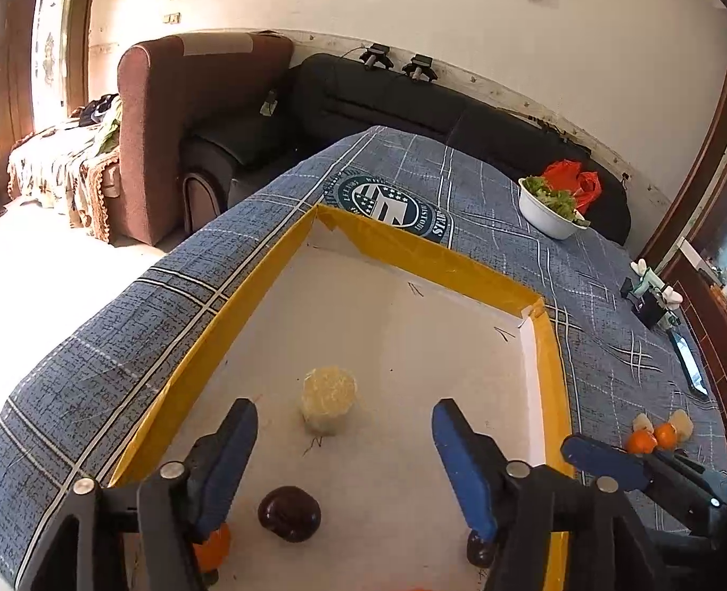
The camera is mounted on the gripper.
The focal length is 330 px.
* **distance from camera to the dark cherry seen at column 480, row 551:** 13cm
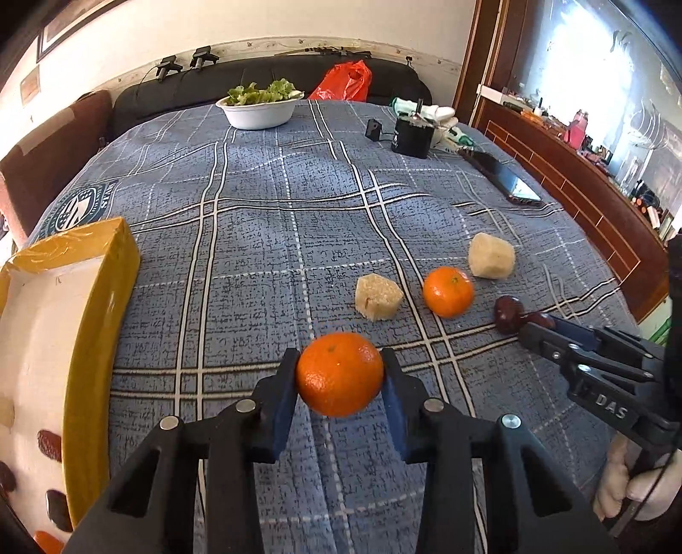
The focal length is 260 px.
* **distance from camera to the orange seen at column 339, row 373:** 9cm
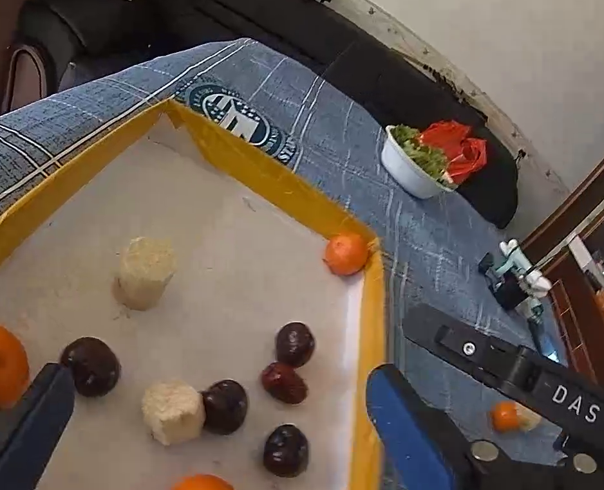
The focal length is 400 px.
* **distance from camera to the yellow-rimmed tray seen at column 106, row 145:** 24cm
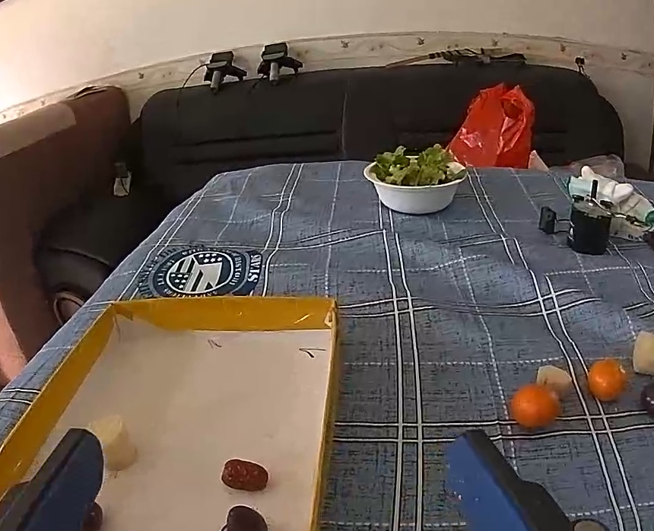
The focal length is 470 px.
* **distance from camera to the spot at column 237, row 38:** 173cm
